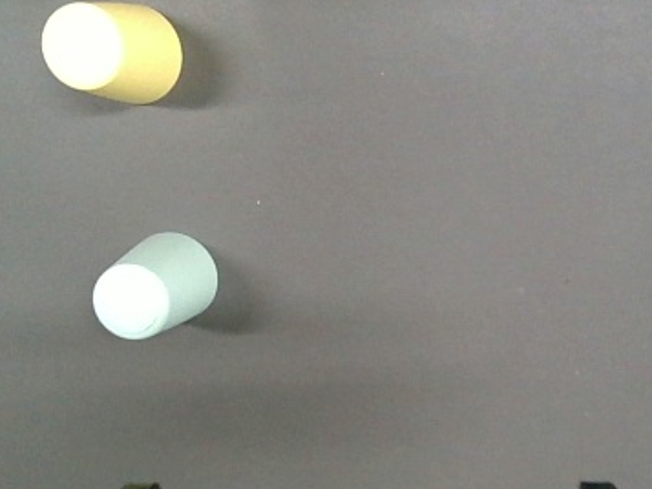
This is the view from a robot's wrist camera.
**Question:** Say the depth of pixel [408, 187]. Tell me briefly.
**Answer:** Estimated at 55.9 centimeters.

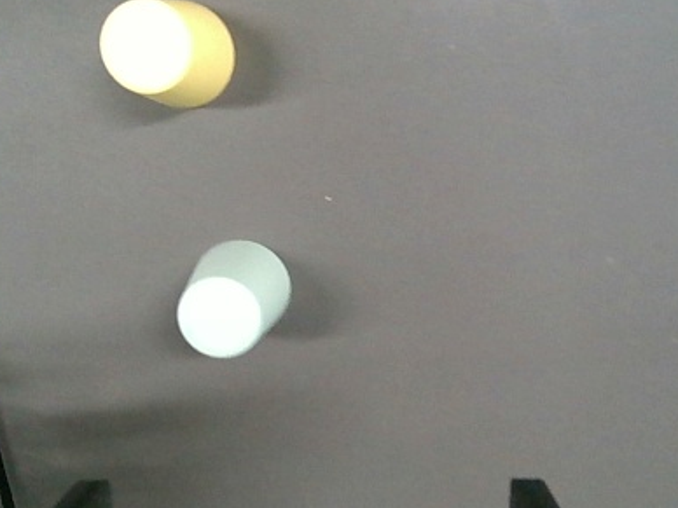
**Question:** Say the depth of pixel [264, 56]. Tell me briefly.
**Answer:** Estimated at 49.4 centimeters.

